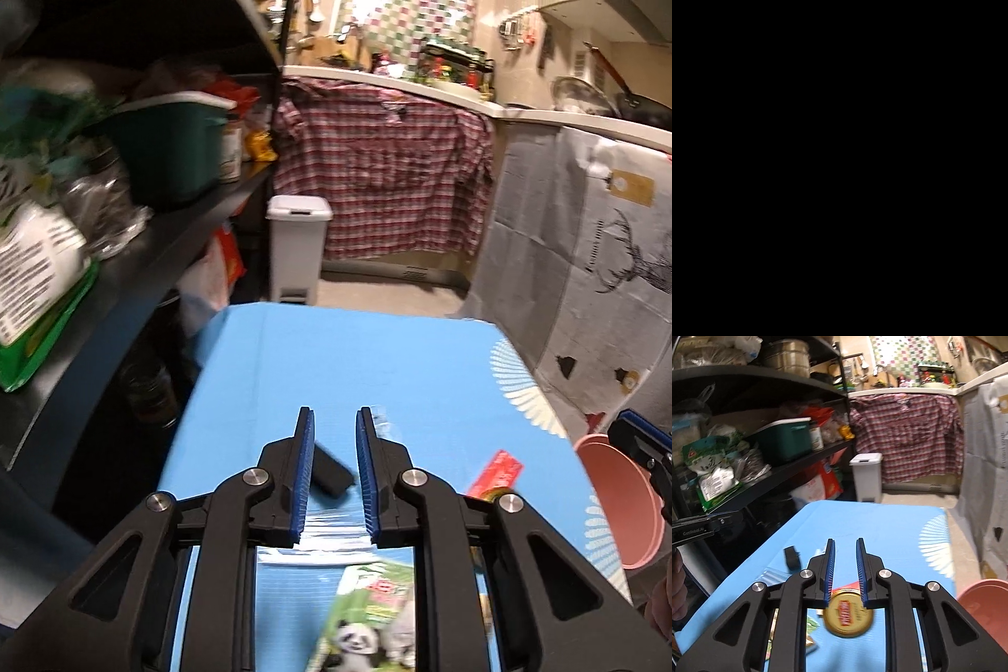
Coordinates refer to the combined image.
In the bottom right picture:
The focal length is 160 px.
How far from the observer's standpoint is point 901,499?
3.749 feet

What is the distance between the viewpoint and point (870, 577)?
0.075 m

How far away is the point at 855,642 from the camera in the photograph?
16.3cm

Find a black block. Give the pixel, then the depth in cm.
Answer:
(792, 558), 29.9 cm

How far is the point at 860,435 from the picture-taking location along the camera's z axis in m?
1.101

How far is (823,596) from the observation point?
0.065 m

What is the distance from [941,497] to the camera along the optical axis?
3.511ft

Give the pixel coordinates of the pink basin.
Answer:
(1000,615)

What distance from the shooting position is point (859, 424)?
103.4 cm

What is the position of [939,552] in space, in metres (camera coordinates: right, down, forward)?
(0.209, 0.103, 0.276)

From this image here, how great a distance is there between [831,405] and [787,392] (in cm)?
53.6

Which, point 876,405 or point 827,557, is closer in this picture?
point 827,557

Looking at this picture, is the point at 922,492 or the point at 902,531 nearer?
the point at 902,531

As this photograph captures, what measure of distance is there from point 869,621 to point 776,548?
293 millimetres

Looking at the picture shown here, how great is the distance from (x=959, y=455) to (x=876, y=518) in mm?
898

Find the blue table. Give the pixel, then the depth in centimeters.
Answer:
(871, 522), 42.3 centimeters

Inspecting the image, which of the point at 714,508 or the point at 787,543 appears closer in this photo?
the point at 714,508

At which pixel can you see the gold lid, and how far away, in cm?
[849,614], 18.6 cm

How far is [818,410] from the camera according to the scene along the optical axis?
747 mm

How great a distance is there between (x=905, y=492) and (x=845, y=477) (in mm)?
505

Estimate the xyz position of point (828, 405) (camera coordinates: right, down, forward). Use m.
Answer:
(-0.097, -0.773, 1.068)
